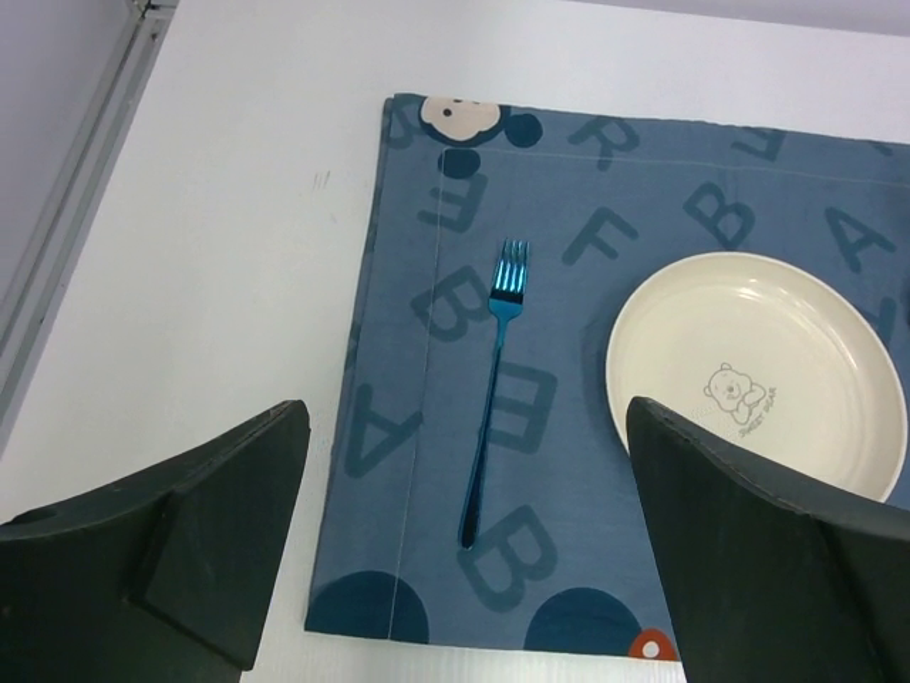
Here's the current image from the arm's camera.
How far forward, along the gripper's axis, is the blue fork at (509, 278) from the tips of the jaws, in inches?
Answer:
8.6 inches
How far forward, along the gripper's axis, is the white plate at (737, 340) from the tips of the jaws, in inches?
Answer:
6.9 inches
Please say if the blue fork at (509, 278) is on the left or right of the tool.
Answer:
right
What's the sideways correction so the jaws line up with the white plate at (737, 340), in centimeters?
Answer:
right by 19.3 centimeters
